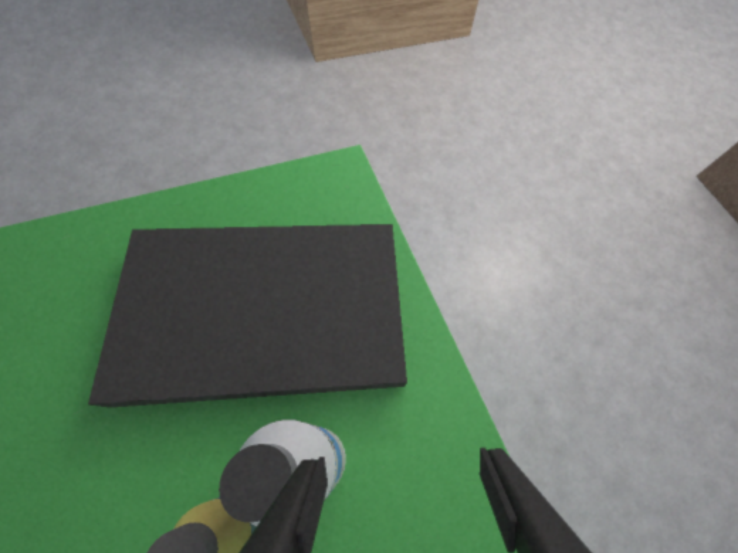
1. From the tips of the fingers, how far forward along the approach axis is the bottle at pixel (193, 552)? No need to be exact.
Roughly 3 centimetres.
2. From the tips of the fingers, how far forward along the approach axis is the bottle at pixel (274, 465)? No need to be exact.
Roughly 2 centimetres.
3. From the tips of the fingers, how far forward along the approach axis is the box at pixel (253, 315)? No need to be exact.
Roughly 19 centimetres.
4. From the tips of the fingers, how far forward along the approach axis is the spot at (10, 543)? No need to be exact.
Roughly 9 centimetres.
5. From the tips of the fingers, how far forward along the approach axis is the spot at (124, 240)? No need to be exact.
Roughly 25 centimetres.
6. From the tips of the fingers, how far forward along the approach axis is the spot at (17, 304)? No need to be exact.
Roughly 21 centimetres.
